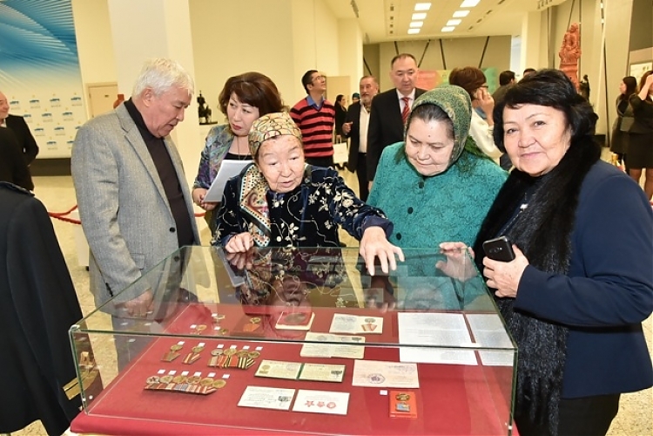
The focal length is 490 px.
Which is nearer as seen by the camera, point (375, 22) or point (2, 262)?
point (2, 262)

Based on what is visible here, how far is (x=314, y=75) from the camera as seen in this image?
5.59 metres

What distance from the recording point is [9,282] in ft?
4.78

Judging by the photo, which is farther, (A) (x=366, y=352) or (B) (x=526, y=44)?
(B) (x=526, y=44)

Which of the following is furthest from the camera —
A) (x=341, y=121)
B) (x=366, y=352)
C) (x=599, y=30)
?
(x=599, y=30)

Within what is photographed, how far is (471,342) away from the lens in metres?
1.04

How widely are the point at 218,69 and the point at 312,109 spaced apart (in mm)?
3106

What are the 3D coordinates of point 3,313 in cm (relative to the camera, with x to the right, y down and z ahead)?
(-98, 29, 149)

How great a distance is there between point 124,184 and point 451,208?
1.34m

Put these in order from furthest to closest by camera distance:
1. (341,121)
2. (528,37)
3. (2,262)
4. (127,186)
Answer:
(528,37) > (341,121) > (127,186) > (2,262)

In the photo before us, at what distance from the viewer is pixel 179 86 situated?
2133mm

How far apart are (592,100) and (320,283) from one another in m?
14.3

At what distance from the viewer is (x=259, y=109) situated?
101 inches

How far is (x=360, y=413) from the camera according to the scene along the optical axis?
1.12 m

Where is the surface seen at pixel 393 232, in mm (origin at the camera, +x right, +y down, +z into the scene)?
(272, 58, 1972)

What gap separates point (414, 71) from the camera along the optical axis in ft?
15.6

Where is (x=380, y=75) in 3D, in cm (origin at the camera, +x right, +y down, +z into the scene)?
(266, -708, 2436)

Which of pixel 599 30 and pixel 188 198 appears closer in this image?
pixel 188 198

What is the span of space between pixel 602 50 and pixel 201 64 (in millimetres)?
10172

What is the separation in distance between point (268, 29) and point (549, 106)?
719 cm

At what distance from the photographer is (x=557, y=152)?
1398mm

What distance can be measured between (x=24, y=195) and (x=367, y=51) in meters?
24.9

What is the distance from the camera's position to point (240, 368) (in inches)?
50.2
